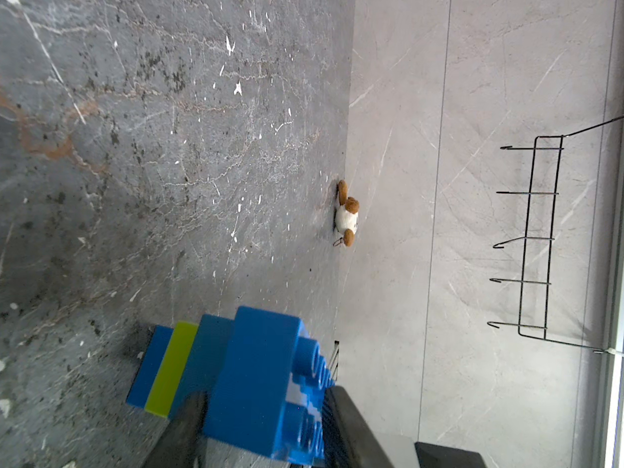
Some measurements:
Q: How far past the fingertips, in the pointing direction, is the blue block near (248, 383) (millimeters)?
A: 5
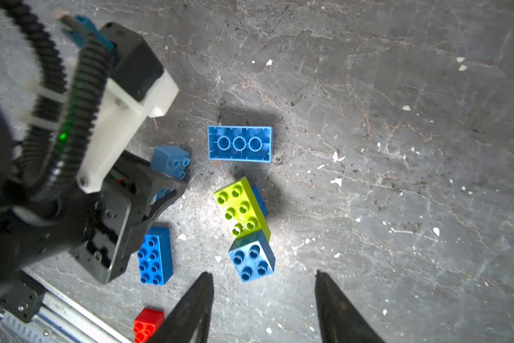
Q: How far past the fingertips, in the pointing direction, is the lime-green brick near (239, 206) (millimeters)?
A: 87
